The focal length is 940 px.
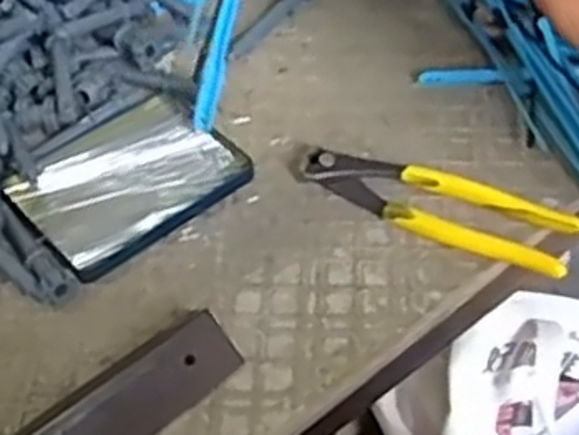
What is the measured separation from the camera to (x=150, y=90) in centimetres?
64.0

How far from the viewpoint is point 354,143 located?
23.50 inches

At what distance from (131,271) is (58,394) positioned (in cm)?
8.3

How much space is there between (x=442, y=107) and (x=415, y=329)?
0.171 m

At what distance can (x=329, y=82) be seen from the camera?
2.115 ft

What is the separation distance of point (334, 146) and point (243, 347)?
159mm

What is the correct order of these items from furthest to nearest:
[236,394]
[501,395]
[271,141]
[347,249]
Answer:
[501,395]
[271,141]
[347,249]
[236,394]

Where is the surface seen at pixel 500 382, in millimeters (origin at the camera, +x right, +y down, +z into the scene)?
(204, 160, 897)

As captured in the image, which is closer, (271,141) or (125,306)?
(125,306)

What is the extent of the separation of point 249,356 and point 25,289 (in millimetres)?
134

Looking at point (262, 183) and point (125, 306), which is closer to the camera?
point (125, 306)

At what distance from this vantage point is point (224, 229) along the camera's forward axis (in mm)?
558

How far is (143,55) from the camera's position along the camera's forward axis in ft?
2.088

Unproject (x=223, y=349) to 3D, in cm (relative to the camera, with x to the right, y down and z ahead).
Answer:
(-3.5, 6.9, 48.7)

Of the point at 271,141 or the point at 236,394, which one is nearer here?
the point at 236,394

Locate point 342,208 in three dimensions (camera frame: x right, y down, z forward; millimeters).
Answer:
(32, -5, 565)

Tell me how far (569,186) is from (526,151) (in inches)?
1.38

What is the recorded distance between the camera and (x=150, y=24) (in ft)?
2.253

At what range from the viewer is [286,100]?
63.4 centimetres

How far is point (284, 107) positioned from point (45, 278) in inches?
7.84

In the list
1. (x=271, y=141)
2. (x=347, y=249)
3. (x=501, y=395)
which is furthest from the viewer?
(x=501, y=395)

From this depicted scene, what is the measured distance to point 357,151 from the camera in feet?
1.945

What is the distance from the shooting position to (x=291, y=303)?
519mm
